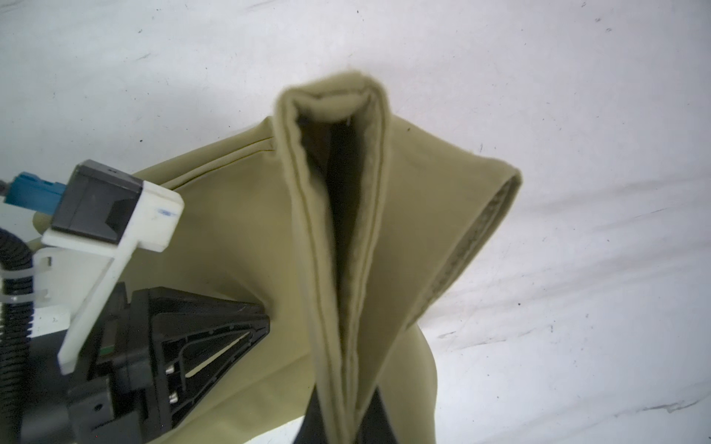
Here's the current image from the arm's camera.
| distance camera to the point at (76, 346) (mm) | 122 |
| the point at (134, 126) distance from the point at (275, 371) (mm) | 230 |
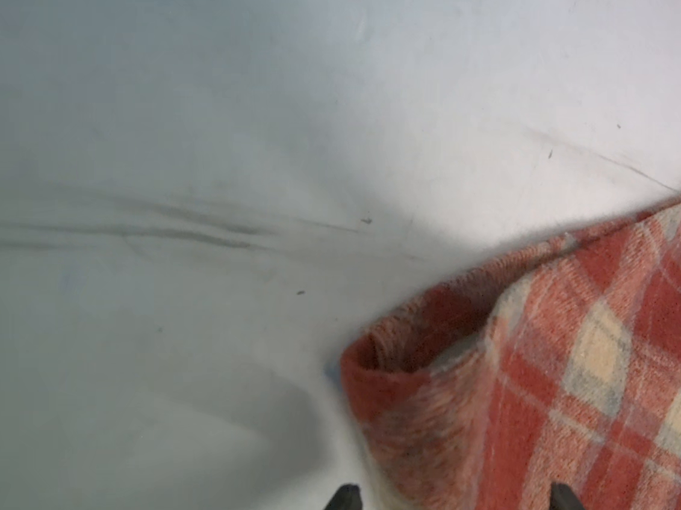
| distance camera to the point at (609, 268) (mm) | 151 |
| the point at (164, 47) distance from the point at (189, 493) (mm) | 83 |
